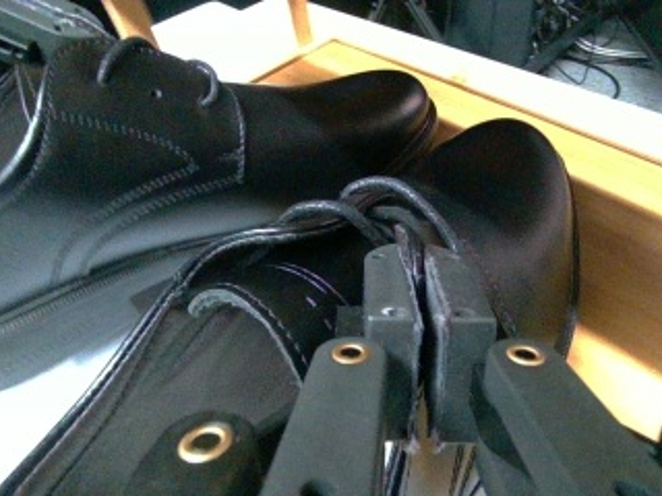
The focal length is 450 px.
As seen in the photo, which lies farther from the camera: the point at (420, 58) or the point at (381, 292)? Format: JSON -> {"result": "point at (420, 58)"}
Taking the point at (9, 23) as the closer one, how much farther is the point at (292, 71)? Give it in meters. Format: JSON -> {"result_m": 0.23}
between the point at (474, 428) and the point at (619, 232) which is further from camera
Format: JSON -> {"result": "point at (619, 232)"}
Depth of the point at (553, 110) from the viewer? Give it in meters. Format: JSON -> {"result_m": 0.31}
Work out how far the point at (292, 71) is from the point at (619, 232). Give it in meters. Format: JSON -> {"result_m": 0.30}
